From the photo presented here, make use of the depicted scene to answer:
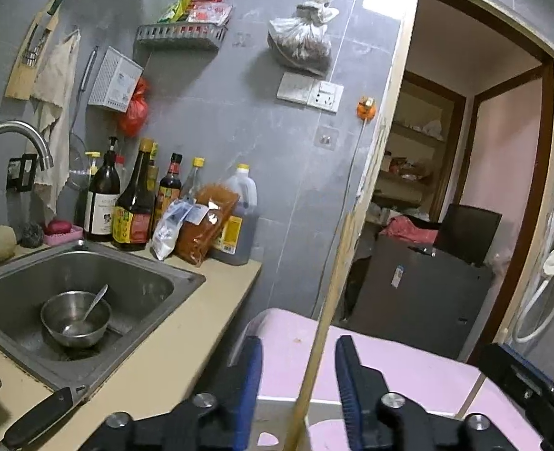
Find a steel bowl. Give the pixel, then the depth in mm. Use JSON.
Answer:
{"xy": [74, 314], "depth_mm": 515}

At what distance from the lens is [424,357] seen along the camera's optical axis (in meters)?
0.46

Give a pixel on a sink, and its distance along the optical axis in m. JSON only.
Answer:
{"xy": [142, 282], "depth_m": 0.576}

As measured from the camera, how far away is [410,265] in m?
1.17

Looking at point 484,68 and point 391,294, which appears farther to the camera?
point 484,68

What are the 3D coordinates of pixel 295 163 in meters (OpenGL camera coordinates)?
(0.049, 0.170, -0.792)

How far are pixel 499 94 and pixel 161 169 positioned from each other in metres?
2.00

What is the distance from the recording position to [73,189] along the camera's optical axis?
0.62 m

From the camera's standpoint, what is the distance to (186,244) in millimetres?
678

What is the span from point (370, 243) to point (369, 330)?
79.3cm

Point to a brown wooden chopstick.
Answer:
[318, 354]

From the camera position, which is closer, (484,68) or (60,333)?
(60,333)

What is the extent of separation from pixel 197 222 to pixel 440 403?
624 mm

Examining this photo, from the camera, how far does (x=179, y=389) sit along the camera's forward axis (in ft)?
0.88

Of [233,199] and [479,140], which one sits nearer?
[233,199]

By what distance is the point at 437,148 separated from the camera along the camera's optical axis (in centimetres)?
196.4

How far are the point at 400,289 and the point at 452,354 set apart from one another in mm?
497

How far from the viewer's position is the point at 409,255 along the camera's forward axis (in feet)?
3.95

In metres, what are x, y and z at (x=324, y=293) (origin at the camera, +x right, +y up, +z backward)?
(0.140, -0.199, -0.832)

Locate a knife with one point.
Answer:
(4, 445)

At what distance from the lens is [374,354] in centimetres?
43.3
